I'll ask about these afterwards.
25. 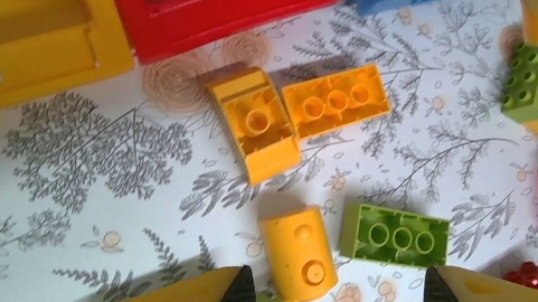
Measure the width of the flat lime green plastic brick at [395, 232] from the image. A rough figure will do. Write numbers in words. three centimetres
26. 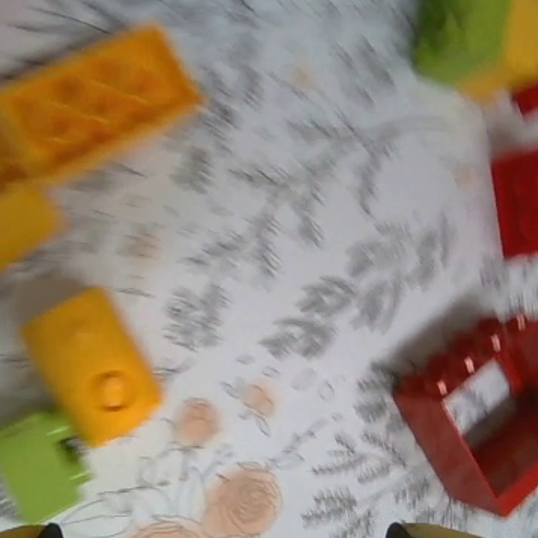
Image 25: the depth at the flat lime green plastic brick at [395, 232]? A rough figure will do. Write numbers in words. twenty-six centimetres
